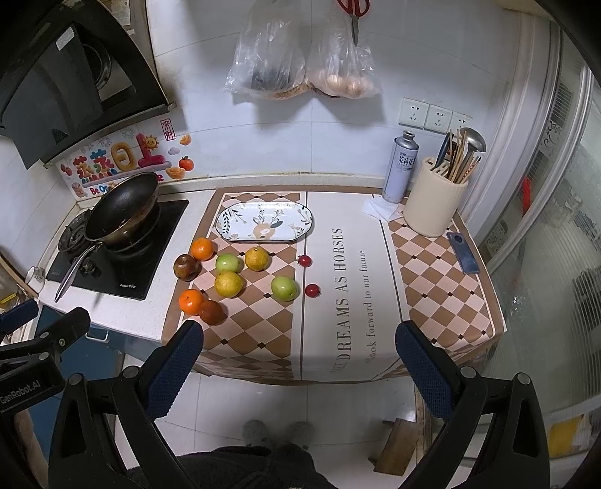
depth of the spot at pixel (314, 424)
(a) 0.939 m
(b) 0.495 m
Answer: (a)
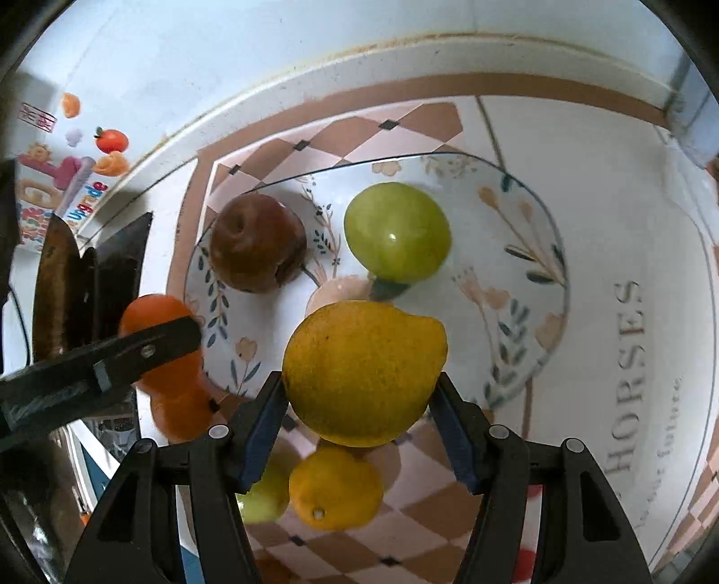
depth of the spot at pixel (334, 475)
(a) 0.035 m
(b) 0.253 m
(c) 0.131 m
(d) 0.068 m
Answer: (c)
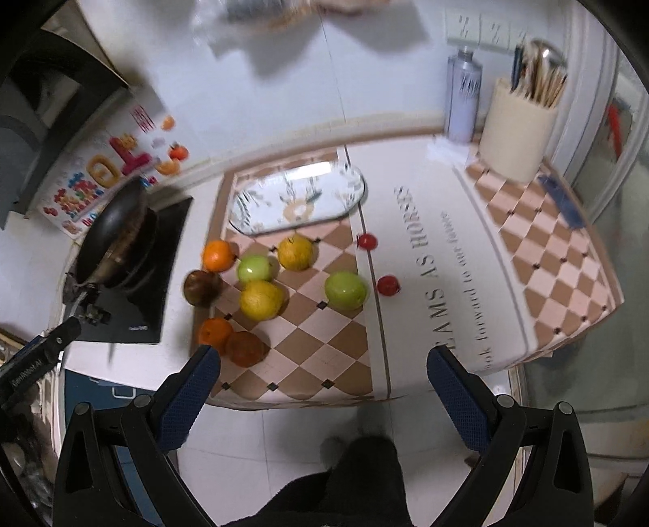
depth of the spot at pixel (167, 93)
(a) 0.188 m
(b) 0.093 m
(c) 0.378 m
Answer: (c)
